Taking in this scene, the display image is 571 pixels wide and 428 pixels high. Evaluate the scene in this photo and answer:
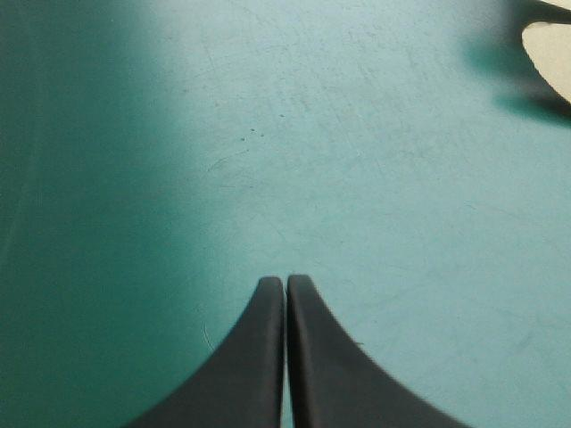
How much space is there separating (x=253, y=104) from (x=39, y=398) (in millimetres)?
261

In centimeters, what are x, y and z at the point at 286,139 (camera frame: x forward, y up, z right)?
(36.2, 4.3, 0.4)

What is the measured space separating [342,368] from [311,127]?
309 mm

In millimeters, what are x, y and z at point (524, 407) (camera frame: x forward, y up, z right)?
(241, -117, 131)

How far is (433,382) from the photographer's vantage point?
249mm

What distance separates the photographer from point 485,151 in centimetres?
35.6

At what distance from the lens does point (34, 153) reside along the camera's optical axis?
0.348m

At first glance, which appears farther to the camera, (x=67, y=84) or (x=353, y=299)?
(x=67, y=84)

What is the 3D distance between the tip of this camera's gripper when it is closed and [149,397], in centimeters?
16.5

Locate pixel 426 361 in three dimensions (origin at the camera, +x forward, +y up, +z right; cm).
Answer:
(25.6, -9.8, 8.3)

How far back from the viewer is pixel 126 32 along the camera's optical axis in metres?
0.447

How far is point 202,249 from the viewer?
299 mm

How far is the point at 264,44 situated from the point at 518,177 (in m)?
0.261

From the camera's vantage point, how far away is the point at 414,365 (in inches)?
10.03

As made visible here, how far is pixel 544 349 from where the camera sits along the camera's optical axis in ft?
0.853

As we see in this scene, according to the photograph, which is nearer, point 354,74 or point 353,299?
point 353,299

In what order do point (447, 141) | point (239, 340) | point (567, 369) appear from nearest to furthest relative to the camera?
1. point (239, 340)
2. point (567, 369)
3. point (447, 141)

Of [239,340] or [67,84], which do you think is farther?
[67,84]

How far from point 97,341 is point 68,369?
0.067 feet

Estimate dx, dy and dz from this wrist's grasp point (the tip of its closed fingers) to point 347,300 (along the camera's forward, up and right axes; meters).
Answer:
(0.158, -0.037, 0.039)

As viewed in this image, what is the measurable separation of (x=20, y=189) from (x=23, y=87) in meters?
0.119

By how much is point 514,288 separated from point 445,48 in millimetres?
256

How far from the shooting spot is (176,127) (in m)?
0.368

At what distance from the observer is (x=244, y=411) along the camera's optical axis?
6.1 centimetres

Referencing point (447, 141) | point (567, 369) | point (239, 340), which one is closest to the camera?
point (239, 340)

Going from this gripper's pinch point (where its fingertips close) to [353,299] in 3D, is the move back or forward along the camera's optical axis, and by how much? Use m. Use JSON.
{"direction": "forward", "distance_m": 0.159}

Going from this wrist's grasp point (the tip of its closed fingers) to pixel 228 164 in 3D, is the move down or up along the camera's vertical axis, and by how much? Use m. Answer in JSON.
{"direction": "up", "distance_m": 0.053}
